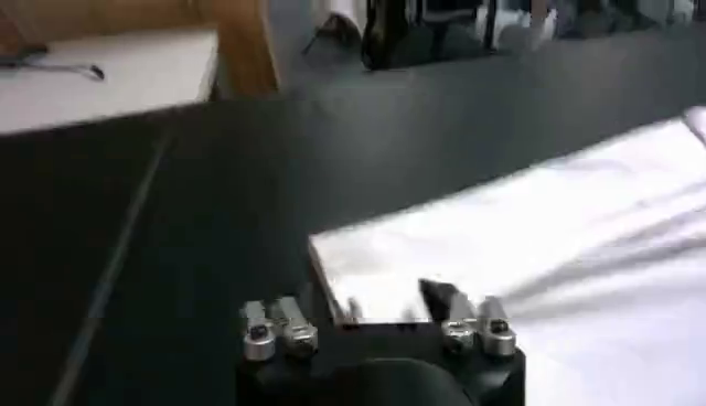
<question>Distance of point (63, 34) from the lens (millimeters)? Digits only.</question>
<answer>1091</answer>
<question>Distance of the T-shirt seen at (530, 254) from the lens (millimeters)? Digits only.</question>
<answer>272</answer>
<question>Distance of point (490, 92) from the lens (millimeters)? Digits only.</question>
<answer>518</answer>
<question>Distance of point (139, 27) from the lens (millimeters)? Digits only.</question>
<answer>1104</answer>
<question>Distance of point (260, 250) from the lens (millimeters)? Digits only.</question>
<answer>331</answer>
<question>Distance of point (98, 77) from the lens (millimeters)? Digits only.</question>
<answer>757</answer>
